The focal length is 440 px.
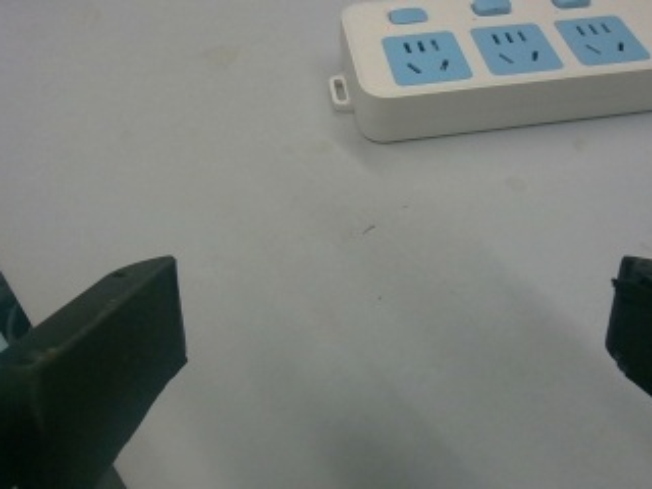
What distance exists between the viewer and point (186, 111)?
22.6cm

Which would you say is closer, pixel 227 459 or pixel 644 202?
pixel 227 459

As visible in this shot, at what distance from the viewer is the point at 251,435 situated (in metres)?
0.146

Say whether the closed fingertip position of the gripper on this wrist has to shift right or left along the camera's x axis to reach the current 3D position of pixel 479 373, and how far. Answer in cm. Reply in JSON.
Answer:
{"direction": "right", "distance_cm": 3.7}

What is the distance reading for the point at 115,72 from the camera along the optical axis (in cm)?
24.3

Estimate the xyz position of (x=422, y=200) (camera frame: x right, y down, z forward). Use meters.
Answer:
(0.042, -0.019, 0.190)

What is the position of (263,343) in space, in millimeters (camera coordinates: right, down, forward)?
(-22, 36, 162)

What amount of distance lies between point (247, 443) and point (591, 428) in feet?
0.371

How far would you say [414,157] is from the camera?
0.203m

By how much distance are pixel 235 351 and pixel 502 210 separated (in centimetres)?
12.3

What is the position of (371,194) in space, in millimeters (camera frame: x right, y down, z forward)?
(20, -22, 193)

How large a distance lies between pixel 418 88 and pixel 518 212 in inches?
2.67

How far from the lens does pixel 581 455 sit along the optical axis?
0.136m

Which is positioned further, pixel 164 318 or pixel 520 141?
pixel 520 141

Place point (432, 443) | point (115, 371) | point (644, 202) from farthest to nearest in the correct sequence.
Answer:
point (644, 202) → point (432, 443) → point (115, 371)

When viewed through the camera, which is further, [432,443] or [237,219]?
[237,219]

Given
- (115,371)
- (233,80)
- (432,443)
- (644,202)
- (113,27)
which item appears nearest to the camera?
(115,371)

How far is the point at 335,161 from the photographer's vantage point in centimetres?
20.4

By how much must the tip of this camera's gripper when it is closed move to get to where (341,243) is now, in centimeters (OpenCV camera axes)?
(-1.0, -0.7, 7.0)

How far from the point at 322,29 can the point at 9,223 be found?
185mm

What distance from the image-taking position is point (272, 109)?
224 mm

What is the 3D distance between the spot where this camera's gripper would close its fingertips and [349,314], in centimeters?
5.8

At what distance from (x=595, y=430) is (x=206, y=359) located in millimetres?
134

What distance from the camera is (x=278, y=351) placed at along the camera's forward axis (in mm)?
160

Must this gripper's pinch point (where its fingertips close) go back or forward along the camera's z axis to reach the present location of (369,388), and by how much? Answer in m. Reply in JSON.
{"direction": "forward", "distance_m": 0.040}

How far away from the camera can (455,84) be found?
18.4 cm

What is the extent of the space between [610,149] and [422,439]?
0.160 metres
